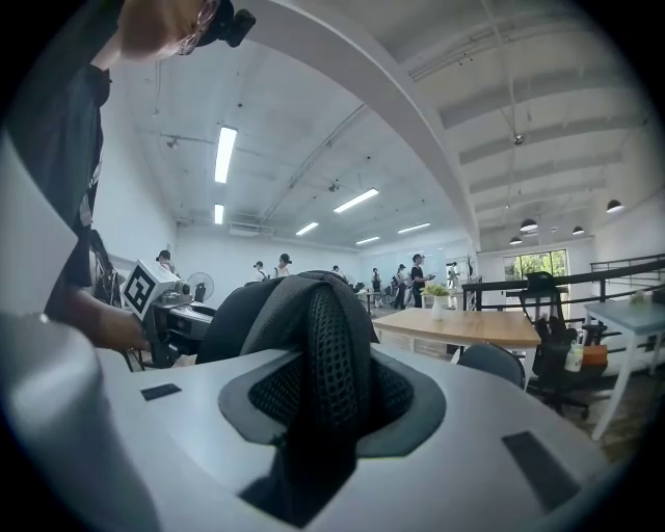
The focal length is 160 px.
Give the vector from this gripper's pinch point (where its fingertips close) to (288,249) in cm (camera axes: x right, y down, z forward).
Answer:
(-175.4, -70.0, 594.3)

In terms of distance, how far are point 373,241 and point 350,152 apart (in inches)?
178.58

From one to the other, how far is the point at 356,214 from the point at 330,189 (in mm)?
3242

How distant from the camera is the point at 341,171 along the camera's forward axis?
3.434 metres

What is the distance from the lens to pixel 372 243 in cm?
694.7

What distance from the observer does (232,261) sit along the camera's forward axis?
15.758 feet

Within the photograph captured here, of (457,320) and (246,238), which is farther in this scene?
(246,238)

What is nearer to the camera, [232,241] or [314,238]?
[232,241]

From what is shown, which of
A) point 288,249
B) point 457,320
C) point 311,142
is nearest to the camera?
point 457,320

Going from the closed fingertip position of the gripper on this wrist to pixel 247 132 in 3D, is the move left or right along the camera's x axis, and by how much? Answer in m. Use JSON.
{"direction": "left", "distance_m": 1.383}

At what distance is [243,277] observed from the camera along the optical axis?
4964mm

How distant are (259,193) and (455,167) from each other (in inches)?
201.03

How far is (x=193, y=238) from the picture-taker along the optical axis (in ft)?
13.413

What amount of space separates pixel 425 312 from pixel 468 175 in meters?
4.290

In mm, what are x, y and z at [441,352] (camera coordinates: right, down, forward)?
(1589, 1274, 1890)

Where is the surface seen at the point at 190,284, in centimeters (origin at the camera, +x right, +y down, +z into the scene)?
(-430.5, 53.9, 380.4)

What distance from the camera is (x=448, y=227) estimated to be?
521.8cm

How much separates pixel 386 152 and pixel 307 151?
5.324 ft

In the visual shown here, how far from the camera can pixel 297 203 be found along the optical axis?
15.465 feet

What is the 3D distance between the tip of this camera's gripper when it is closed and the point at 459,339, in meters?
1.101

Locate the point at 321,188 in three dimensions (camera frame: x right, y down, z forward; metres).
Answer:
(-0.317, -2.132, 4.058)

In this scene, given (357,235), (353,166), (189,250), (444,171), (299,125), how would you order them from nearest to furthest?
(444,171), (299,125), (353,166), (189,250), (357,235)

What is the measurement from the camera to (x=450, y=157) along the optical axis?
2.649 m

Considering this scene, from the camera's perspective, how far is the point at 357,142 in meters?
2.549

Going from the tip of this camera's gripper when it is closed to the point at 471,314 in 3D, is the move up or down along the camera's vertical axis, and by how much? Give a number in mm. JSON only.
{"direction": "down", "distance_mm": 394}

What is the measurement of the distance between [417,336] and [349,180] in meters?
3.917
